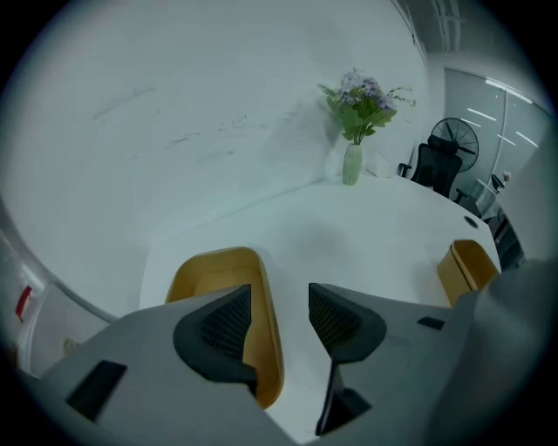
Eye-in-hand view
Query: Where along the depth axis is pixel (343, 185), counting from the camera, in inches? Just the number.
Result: 16.7
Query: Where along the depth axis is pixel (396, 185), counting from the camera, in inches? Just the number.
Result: 16.1
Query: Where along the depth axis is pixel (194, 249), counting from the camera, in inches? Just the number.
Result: 10.0
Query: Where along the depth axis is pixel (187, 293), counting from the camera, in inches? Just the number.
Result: 6.6
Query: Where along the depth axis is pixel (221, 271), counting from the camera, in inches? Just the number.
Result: 8.2
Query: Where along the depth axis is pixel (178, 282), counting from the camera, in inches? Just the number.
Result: 6.2
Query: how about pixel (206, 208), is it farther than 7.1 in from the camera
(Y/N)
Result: Y
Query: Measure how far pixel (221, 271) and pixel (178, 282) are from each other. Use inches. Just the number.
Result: 2.8
